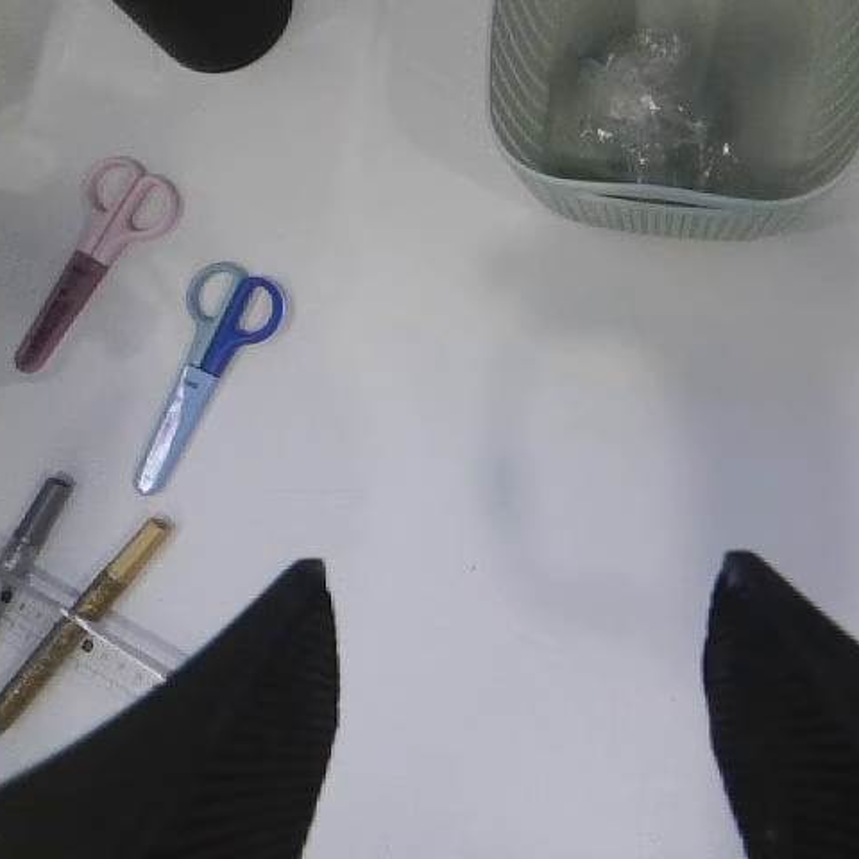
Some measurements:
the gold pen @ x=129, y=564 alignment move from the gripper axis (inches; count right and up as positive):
[-7.2, -7.1]
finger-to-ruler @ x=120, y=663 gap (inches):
15.0
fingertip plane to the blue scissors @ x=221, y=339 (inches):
12.6
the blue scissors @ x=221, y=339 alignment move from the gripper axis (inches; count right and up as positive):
[-5.6, -3.3]
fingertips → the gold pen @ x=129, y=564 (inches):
14.4
